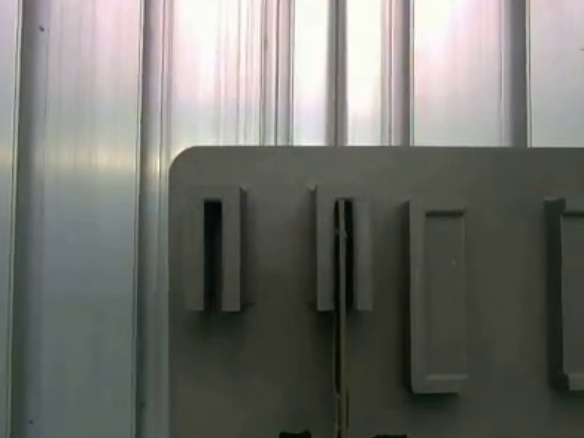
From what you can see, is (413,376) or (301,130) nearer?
(413,376)

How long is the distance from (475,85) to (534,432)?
0.113 m

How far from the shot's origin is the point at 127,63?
0.195 metres

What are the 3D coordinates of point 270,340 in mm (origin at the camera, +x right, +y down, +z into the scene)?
(-7, 37, 181)

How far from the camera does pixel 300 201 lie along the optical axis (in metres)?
0.183

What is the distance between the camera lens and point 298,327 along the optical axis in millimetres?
181

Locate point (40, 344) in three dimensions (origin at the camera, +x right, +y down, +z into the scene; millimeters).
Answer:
(-80, 40, 189)

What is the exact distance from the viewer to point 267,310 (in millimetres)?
182

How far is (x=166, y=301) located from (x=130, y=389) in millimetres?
30

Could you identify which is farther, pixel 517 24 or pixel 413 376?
pixel 517 24

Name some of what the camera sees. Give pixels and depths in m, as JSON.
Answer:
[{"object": "tray", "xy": [484, 309], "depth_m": 0.183}]

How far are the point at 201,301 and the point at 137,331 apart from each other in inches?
1.57

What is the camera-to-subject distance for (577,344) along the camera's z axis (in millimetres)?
176

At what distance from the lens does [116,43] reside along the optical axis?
195 millimetres

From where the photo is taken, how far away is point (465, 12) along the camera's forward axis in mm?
198

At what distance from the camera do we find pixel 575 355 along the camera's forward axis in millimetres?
176

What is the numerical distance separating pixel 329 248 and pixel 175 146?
0.063m
